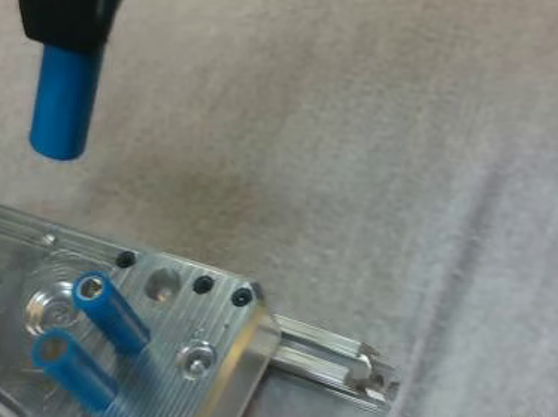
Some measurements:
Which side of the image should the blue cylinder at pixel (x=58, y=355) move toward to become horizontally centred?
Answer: right
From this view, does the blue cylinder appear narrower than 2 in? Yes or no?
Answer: yes
